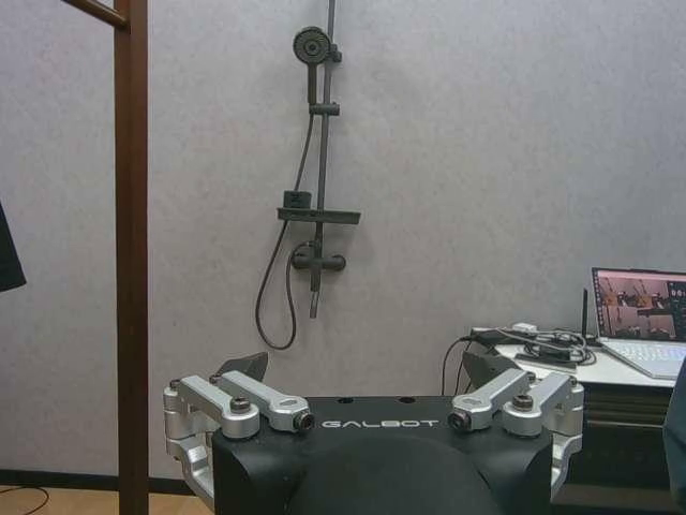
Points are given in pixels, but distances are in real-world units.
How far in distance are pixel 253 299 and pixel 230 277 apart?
0.384ft

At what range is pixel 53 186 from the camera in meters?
1.537

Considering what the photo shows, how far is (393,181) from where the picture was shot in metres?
1.514

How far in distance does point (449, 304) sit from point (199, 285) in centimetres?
92.5

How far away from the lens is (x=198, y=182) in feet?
5.002

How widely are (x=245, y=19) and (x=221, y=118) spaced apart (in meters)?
0.351

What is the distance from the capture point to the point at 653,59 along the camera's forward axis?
4.771 feet

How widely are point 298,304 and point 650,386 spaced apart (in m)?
1.075

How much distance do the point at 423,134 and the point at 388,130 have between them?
12.7 centimetres

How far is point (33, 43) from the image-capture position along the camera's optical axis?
1.491 metres

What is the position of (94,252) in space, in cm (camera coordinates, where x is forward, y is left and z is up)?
(155.7, 92.9, 3.9)

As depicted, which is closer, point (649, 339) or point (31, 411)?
point (649, 339)

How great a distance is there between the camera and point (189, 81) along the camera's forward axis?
4.893ft

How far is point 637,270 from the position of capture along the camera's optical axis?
4.481 ft

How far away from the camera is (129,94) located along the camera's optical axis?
69.1 cm

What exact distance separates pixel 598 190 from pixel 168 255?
1578mm

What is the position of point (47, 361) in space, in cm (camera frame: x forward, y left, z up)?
(159.7, 113.6, -37.4)

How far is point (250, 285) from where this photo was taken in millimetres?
1557

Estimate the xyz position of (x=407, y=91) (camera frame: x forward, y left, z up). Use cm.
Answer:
(148.2, -22.2, 60.4)
